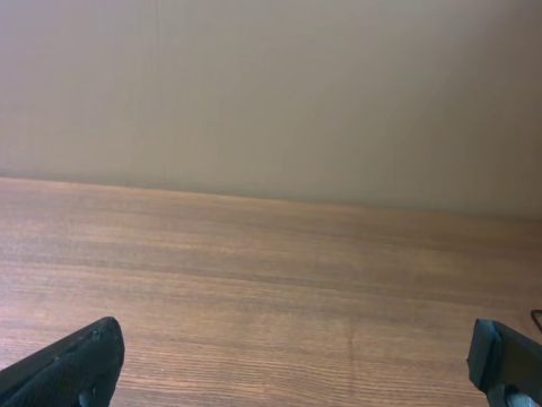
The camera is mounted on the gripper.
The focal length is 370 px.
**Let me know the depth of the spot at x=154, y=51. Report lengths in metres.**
0.571 m.

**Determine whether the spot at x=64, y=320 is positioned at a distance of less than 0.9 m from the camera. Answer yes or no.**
Yes.

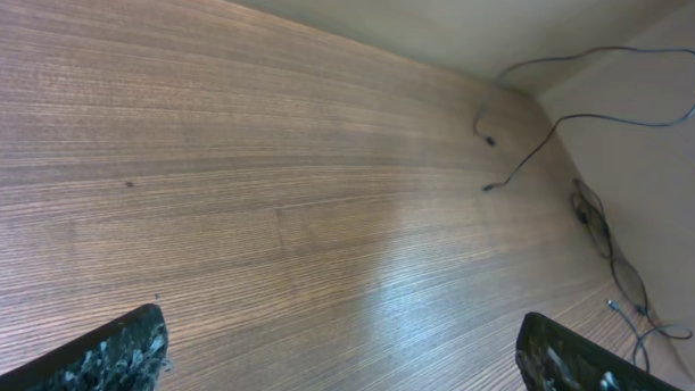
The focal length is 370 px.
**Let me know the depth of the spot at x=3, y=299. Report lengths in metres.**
0.222 m.

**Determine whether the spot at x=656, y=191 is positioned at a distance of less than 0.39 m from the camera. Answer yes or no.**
No.

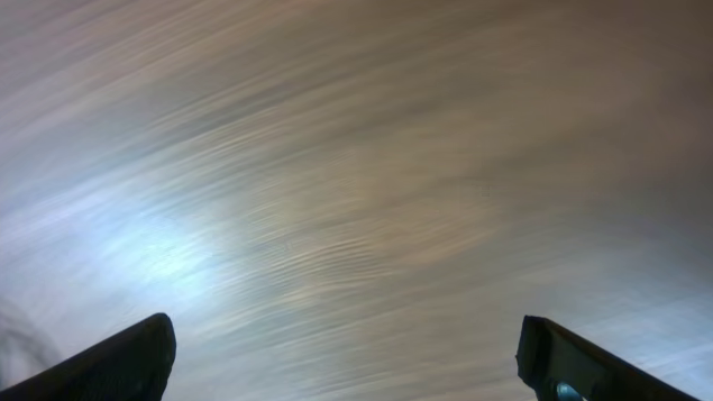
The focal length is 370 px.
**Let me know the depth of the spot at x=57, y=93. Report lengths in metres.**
0.290 m.

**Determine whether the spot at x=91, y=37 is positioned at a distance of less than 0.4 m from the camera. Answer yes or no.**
Yes.

